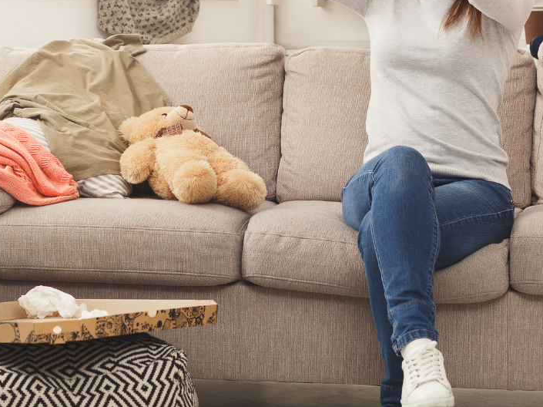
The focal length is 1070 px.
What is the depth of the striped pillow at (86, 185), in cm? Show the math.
Edge pixels: (3, 120), (120, 198)
Real span ≈ 32.6 cm
Span in pixels = sqrt((120 - 3)^2 + (198 - 120)^2) = 141 px
Distance = focal length * real span / span in pixels = 1070 * 32.6 / 141 = 247.4 cm
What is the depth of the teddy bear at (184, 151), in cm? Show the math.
Edge pixels: (120, 167), (265, 184)
Real span ≈ 33.4 cm
Span in pixels = sqrt((265 - 120)^2 + (184 - 167)^2) = 146 px
Distance = focal length * real span / span in pixels = 1070 * 33.4 / 146 = 244.8 cm
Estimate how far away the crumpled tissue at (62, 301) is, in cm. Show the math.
Edge pixels: (24, 310), (107, 311)
Real span ≈ 14.8 cm
Span in pixels = sqrt((107 - 24)^2 + (311 - 310)^2) = 83 px
Distance = focal length * real span / span in pixels = 1070 * 14.8 / 83 = 190.8 cm
